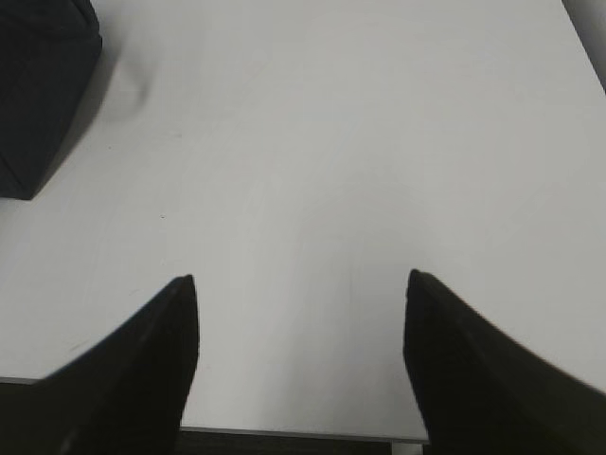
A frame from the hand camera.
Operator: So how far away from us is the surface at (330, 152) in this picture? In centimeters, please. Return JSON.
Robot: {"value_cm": 44.8}
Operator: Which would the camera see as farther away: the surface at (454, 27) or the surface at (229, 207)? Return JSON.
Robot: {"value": "surface at (454, 27)"}
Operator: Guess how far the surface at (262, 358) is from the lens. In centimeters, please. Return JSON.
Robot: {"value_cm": 34.0}
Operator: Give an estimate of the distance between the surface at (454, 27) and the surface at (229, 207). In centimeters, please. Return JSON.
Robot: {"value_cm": 35.5}
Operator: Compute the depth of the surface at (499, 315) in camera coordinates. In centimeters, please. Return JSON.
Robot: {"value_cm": 35.7}
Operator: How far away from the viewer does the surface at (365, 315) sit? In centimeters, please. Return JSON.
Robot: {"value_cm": 36.0}
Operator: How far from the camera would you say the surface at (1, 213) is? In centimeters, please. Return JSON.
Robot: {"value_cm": 40.4}
